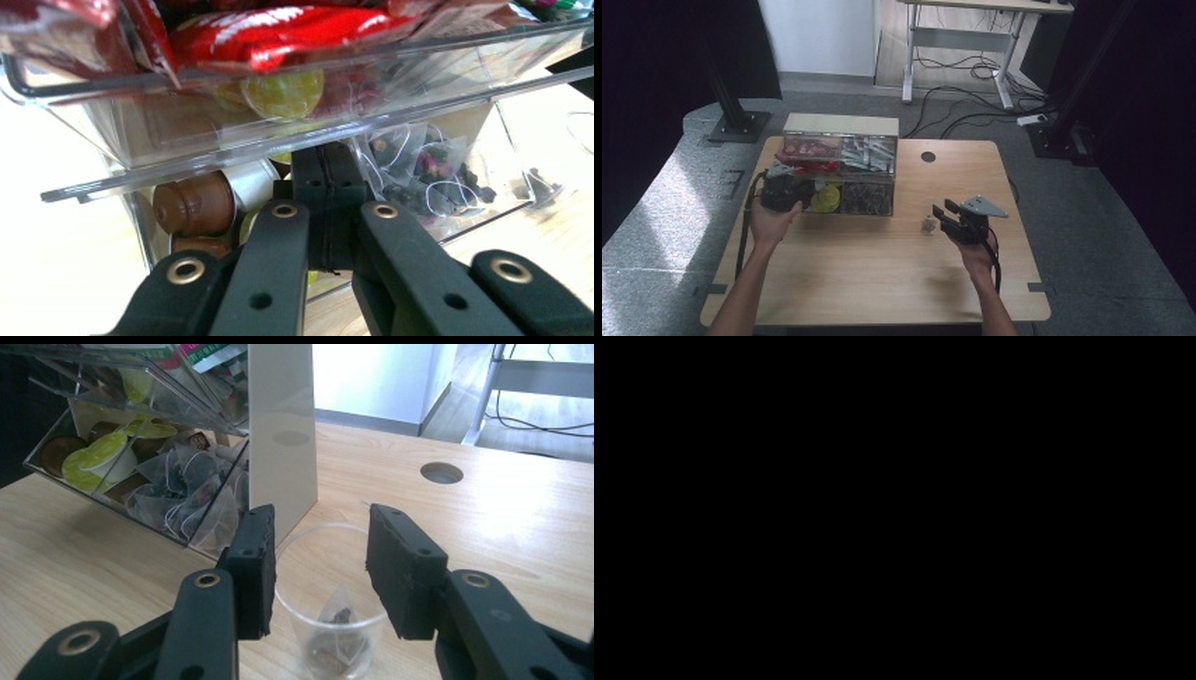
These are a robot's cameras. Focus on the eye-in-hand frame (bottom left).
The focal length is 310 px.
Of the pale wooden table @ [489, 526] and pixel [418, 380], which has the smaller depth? the pale wooden table @ [489, 526]
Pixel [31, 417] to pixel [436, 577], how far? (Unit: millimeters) 1290 mm
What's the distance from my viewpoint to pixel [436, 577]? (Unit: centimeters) 7.4 cm
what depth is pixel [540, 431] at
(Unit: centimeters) 171.6 cm
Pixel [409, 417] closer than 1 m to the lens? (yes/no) no
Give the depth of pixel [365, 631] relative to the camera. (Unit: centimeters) 14.5 cm
